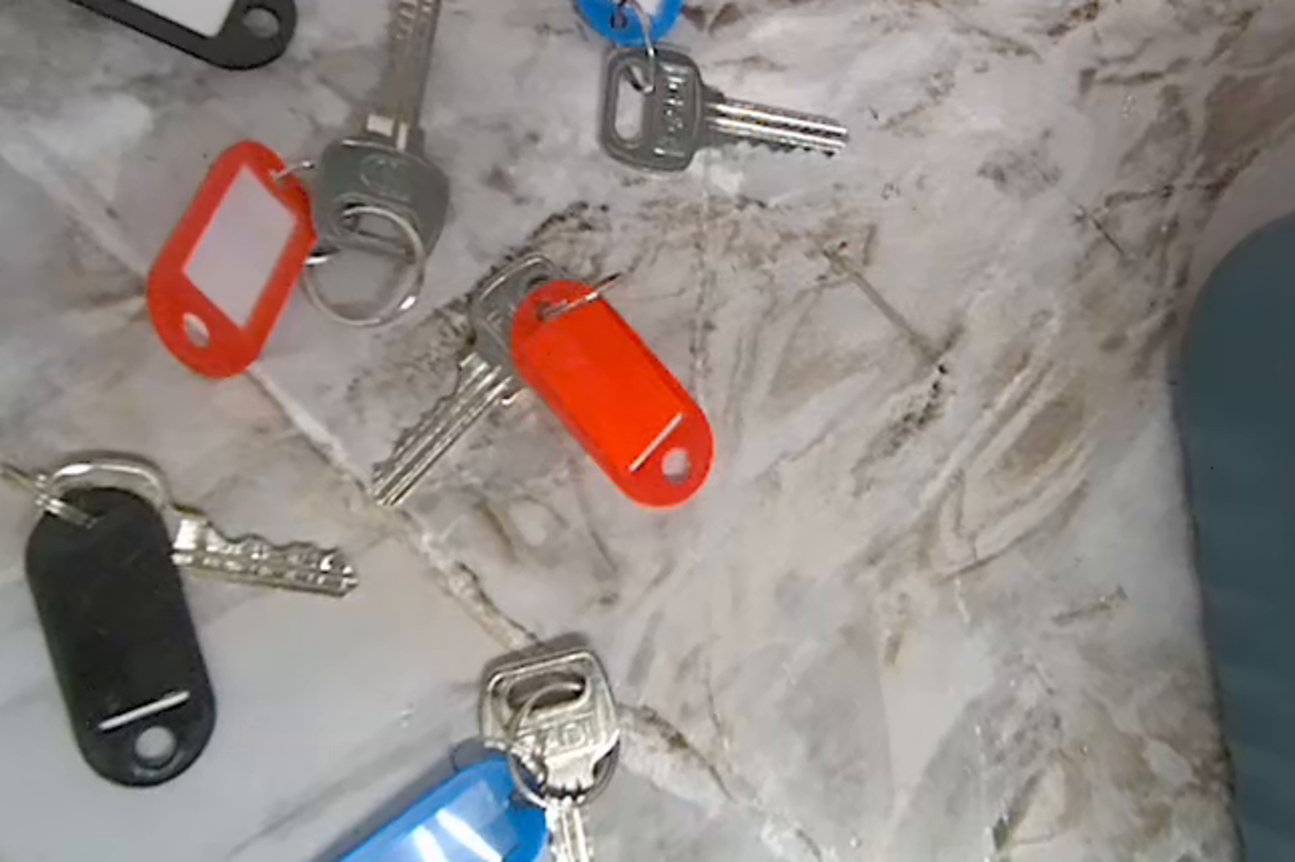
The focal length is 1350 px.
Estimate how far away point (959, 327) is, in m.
0.293
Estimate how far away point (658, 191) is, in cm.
27.5
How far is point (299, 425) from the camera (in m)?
0.248
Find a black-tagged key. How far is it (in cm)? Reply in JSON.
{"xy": [103, 554], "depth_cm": 23.1}
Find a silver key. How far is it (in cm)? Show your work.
Location: (371, 177)
Opposite edges: (369, 326), (391, 2)
Size in pixels = √((391 − 369)² + (326 − 2)²) = 325 px
Real size ≈ 5.9 cm
Depth = focal length × real size ÷ size in pixels = 1350 × 5.9 ÷ 325 = 24.5 cm
